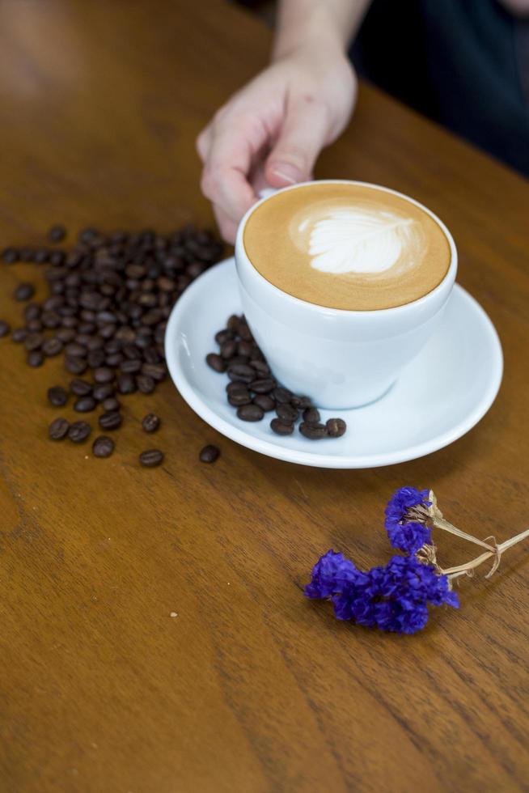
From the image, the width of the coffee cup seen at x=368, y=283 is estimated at 9.5 cm.
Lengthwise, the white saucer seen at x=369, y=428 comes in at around 15.5 cm.
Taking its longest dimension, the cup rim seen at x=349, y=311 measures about 9.6 cm.
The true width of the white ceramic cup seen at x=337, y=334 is 9.9 cm.
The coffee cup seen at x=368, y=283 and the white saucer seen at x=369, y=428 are 7.3 cm apart.
